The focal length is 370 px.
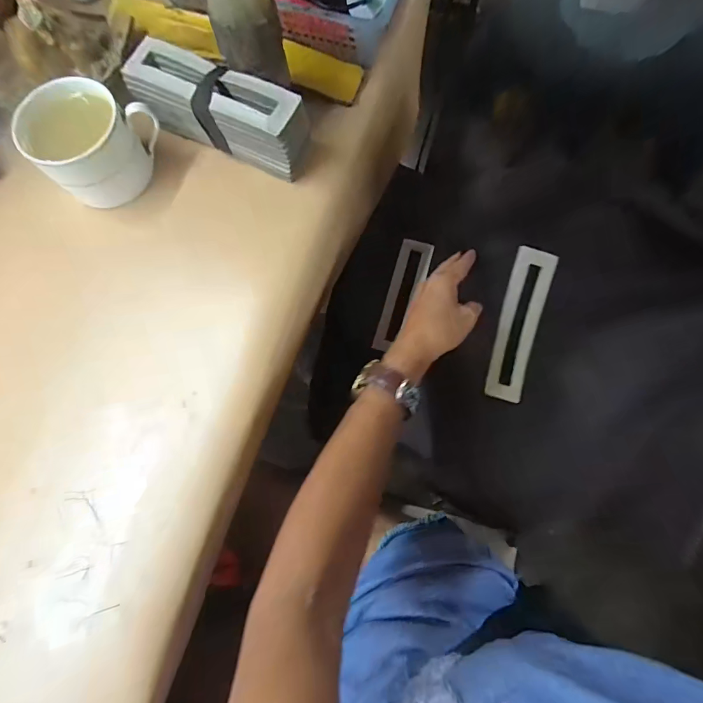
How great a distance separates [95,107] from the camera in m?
0.311

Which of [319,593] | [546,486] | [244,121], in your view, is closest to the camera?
[319,593]

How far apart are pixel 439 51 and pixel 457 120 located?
8.6 centimetres

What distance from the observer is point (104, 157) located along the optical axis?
32.0 cm

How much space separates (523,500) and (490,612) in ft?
0.373

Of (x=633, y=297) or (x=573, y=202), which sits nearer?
(x=633, y=297)

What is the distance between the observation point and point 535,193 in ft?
1.586

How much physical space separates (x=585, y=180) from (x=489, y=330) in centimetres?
23.7

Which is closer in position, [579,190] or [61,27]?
[61,27]

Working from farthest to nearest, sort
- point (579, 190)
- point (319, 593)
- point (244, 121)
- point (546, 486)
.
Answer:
point (579, 190)
point (546, 486)
point (244, 121)
point (319, 593)

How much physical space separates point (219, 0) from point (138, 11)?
6.67 inches

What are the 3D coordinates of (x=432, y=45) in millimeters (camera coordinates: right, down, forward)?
(106, -399, 488)

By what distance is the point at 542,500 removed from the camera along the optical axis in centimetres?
38.5

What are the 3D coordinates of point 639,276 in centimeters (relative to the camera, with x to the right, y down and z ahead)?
(31.9, -8.3, 41.4)

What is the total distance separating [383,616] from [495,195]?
1.680ft

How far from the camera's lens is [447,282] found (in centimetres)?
33.3

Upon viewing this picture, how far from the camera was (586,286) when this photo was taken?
0.451 metres

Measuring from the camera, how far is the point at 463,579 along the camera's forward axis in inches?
13.43

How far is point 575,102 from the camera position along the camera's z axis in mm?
436

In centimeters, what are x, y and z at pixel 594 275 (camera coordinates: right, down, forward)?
(28.9, -9.1, 44.6)

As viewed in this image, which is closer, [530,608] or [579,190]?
[530,608]

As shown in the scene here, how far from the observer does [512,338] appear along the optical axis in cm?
38.6

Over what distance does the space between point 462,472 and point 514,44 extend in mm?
523
